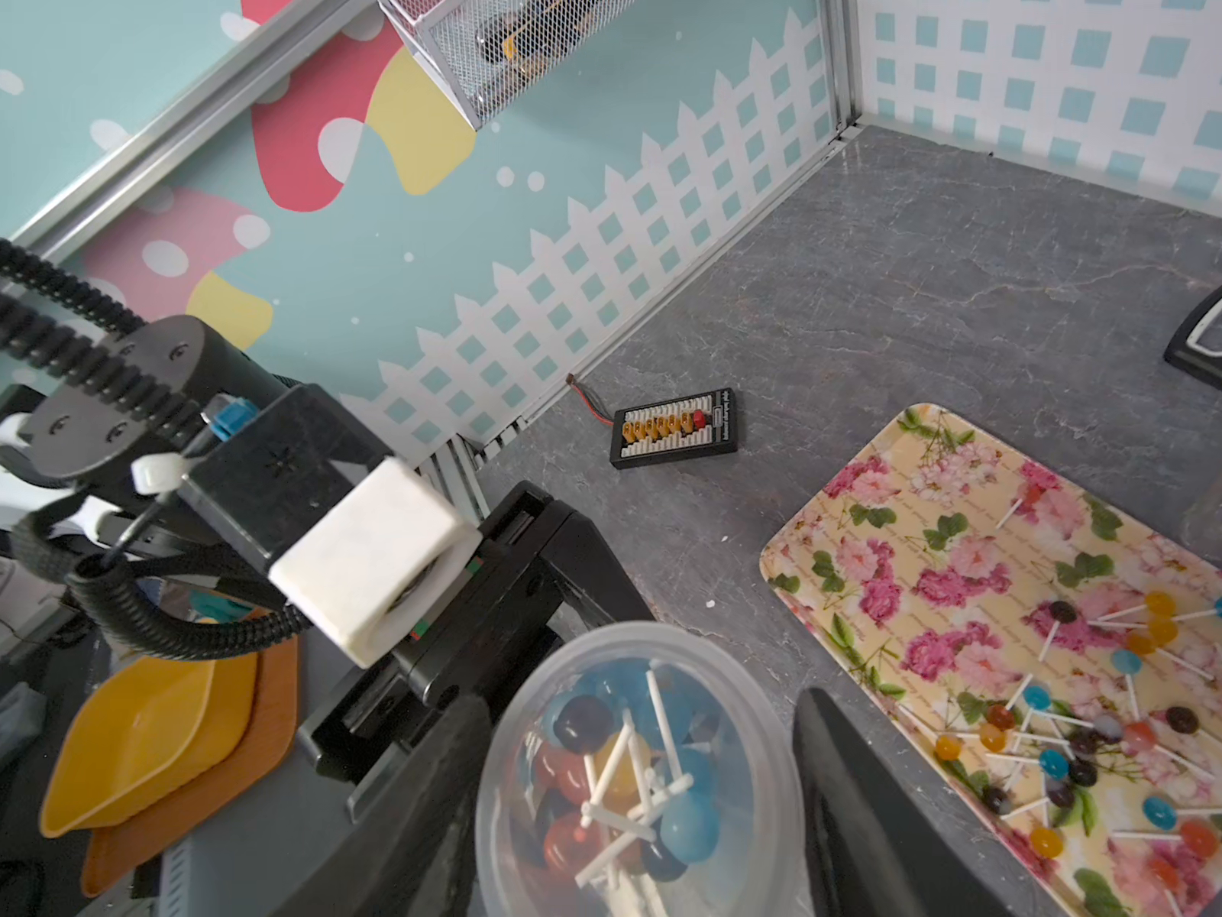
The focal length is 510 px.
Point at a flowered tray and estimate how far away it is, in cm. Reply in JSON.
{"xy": [906, 556], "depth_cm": 41.9}
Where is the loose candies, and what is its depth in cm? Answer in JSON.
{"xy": [1088, 738], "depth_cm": 32.1}
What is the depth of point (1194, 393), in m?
0.40
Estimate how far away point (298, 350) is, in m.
0.58
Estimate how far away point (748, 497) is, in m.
0.51
